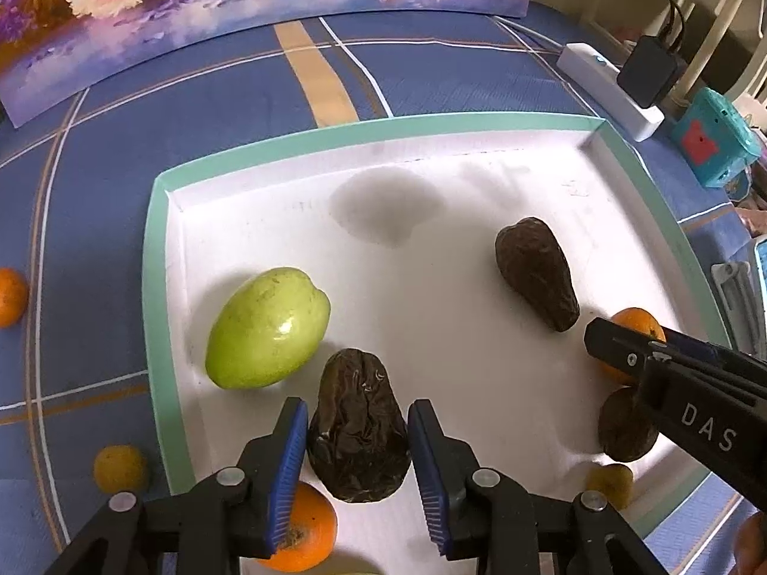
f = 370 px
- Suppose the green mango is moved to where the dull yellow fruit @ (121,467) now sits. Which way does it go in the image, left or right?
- left
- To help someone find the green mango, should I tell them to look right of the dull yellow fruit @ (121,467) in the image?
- yes
